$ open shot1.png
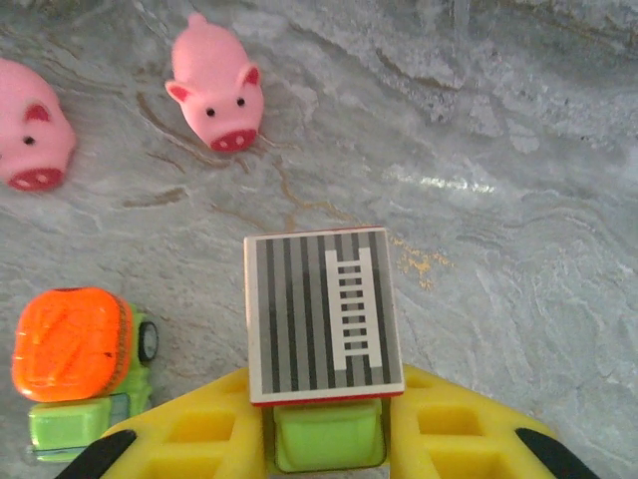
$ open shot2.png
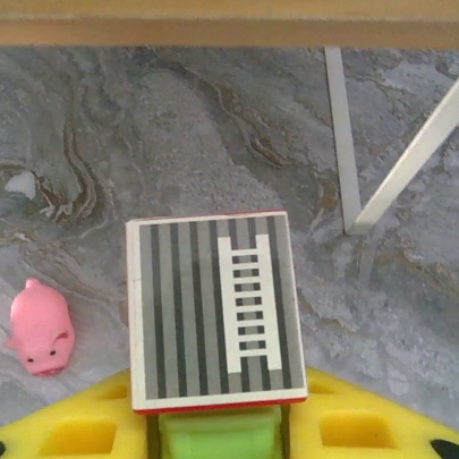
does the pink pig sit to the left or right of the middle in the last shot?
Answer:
left
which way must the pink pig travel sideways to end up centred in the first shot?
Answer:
right
